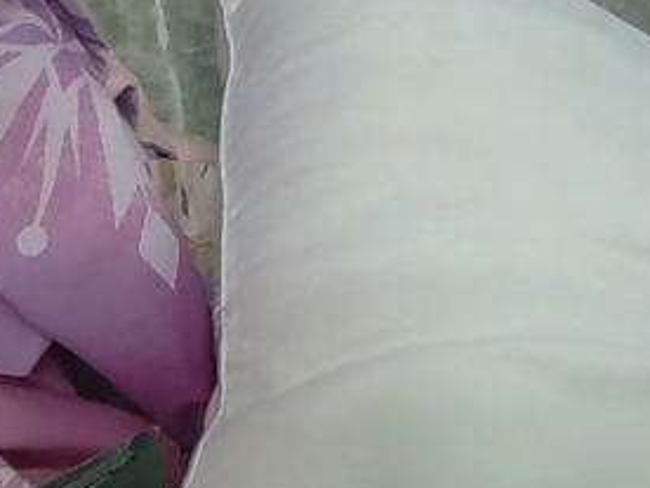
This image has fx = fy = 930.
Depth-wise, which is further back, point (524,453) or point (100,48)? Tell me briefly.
Point (100,48), it's more distant.
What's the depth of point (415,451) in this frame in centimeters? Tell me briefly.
I'd say 25.8 centimetres.
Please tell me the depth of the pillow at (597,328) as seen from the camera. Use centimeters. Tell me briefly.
Its depth is about 28.3 centimetres.
